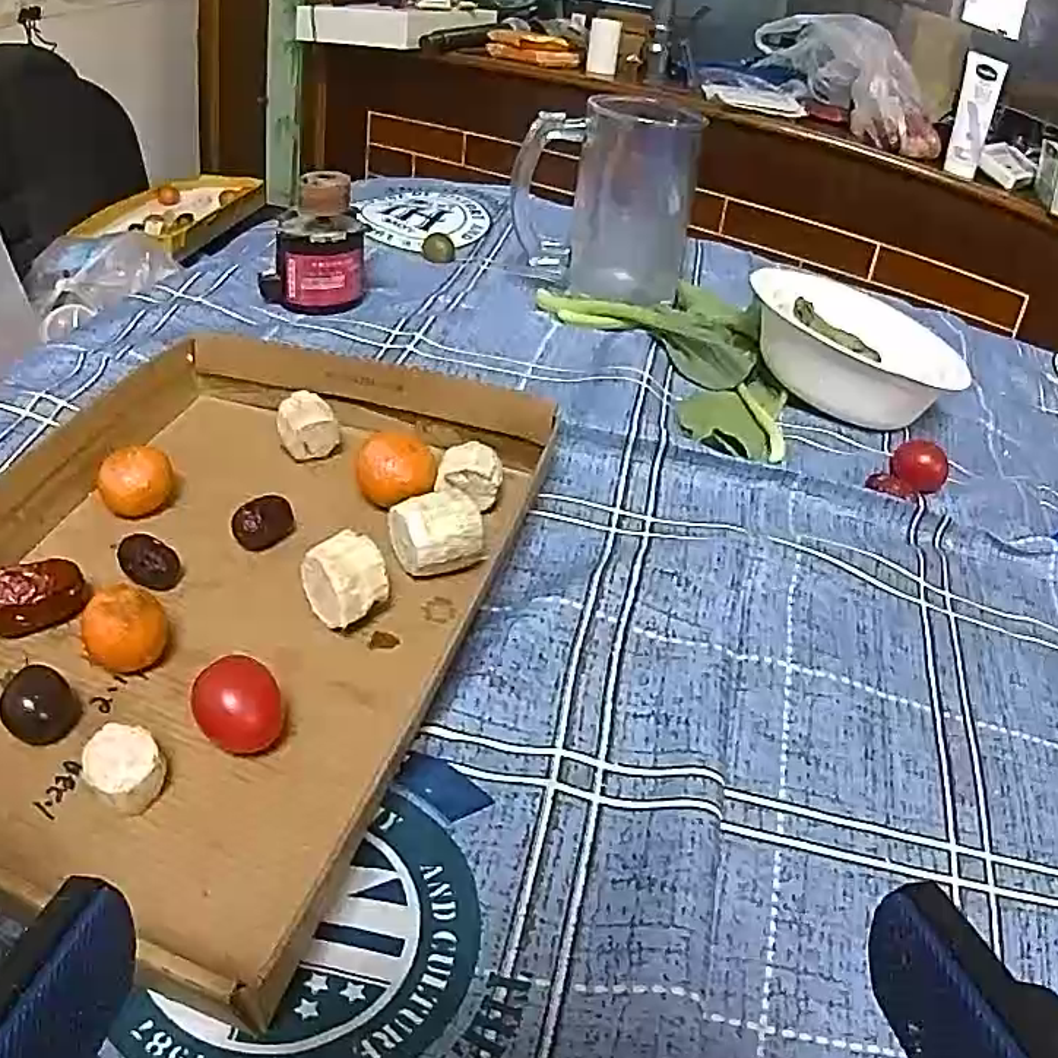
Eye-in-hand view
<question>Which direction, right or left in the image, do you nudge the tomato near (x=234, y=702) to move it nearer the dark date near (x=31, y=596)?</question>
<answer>left</answer>
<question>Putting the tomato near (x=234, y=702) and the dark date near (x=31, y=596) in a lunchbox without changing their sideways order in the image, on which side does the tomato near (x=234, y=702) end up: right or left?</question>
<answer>right</answer>
